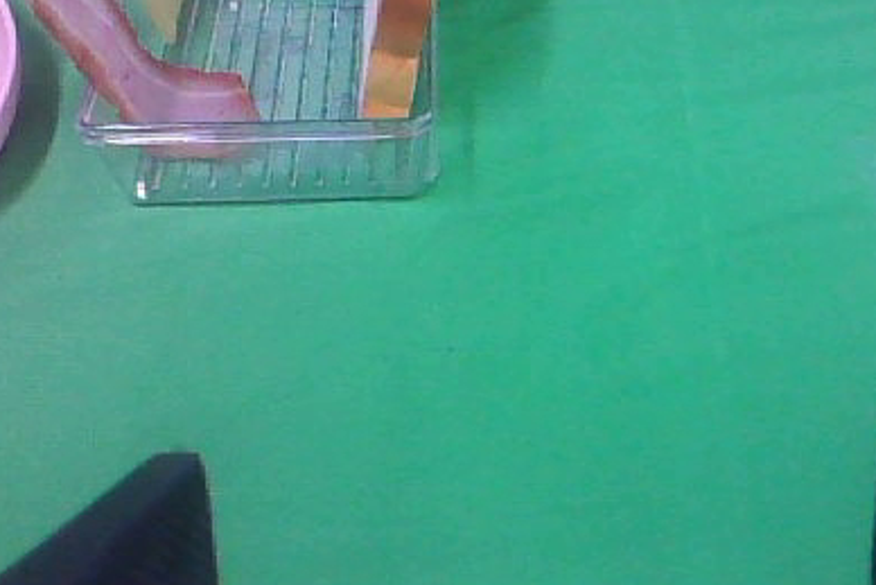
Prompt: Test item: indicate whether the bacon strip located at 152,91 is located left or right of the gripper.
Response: Left

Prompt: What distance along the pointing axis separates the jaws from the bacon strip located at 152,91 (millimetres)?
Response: Approx. 361 millimetres

